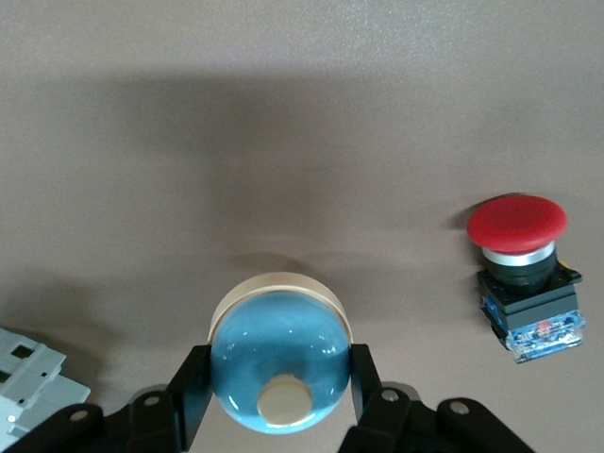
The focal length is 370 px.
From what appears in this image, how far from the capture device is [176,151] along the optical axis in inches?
6.42

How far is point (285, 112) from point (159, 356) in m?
0.156

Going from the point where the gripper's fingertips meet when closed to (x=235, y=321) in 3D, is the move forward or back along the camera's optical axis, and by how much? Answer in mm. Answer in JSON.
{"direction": "back", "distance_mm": 25}

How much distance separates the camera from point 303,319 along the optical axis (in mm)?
136

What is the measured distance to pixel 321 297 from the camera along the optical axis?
0.490 feet

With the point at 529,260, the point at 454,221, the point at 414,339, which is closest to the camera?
the point at 529,260

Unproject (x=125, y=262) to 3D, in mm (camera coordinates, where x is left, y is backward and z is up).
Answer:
(91, -186, -18)

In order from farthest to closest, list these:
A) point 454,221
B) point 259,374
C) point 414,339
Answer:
point 414,339 > point 454,221 > point 259,374

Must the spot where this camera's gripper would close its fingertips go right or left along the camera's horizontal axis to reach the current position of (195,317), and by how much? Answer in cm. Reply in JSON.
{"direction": "left", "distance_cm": 4.9}

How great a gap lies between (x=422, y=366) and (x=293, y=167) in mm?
142

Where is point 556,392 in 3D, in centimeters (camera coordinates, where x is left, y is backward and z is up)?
(-15.6, -22.4, -10.2)

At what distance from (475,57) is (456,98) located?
0.017 metres

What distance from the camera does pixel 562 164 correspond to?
16.6cm

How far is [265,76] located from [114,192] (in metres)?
0.088

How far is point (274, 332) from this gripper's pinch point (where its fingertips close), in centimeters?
3.8

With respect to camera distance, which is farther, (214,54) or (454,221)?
(454,221)

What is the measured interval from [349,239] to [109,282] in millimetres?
127

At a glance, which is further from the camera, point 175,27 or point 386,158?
point 386,158

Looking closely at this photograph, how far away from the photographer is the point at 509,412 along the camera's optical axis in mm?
232

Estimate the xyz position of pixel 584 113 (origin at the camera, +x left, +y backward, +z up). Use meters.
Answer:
(-0.121, -0.156, 0.049)

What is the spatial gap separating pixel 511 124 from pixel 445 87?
0.034 m

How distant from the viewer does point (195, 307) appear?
0.198 meters

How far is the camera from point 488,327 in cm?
20.4

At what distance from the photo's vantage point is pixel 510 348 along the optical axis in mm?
178

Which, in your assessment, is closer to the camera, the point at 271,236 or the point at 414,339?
the point at 271,236

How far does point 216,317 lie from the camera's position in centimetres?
15.3

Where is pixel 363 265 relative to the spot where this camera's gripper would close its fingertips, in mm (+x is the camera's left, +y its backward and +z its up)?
(-41, -24, 40)
